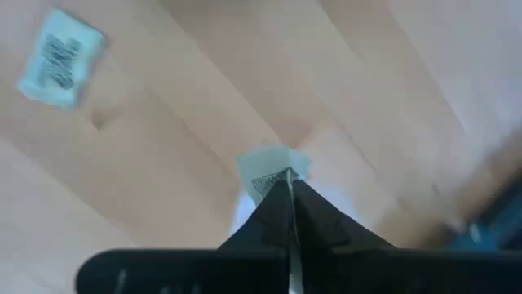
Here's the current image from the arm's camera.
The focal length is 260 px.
From one end to the other, the loose packet at pixel x=61, y=59 is roughly 62 mm.
Looking through the camera, the loose packet at pixel x=61, y=59 is about 175 mm away.
